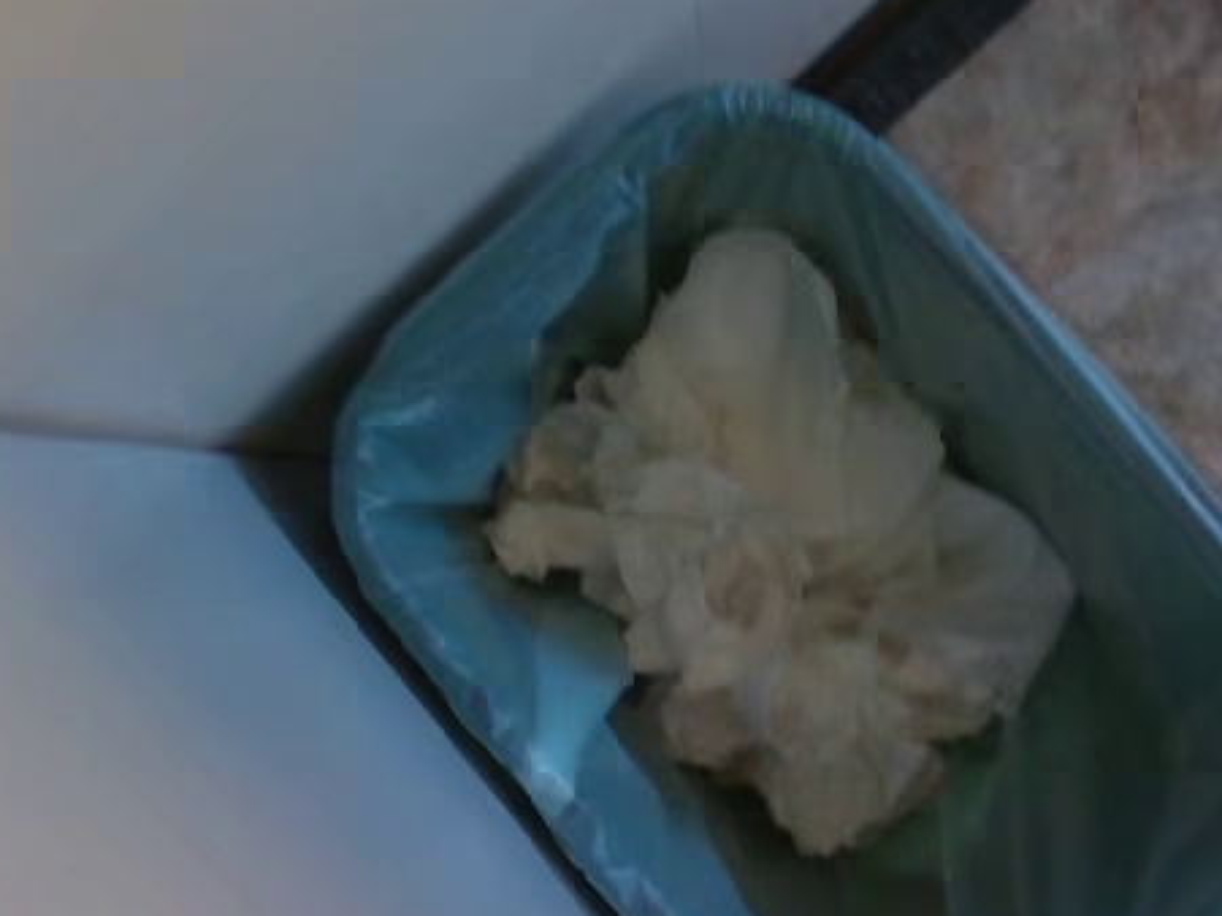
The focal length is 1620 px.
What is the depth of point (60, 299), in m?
0.434
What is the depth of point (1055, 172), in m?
0.997
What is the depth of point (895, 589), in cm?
85.5
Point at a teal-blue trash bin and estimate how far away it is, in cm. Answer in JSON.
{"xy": [1101, 844], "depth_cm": 74.5}
